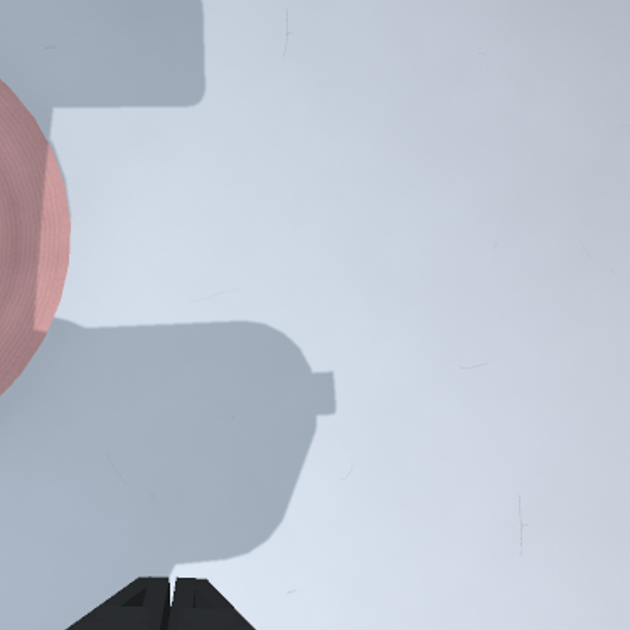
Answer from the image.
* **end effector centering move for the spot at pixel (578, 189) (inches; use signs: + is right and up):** +5.8, +0.3
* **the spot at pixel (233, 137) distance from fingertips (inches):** 7.1
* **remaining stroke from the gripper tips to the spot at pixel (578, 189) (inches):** 8.0
